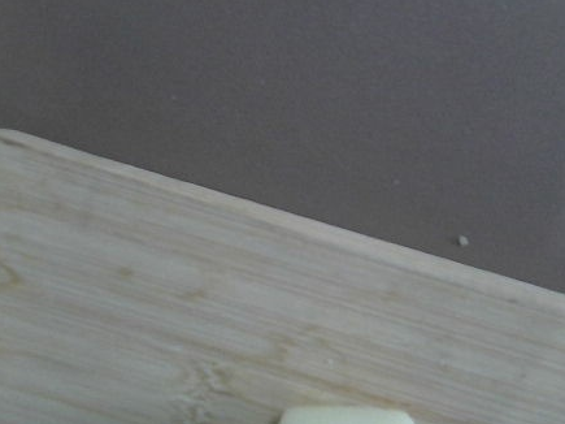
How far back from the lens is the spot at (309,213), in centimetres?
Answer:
about 17 cm
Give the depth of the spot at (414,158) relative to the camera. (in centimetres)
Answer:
about 17 cm
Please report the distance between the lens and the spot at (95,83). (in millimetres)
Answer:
about 168 mm
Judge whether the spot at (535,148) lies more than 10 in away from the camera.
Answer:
no
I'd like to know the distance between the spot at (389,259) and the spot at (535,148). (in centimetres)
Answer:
about 6 cm
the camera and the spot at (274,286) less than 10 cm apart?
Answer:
no
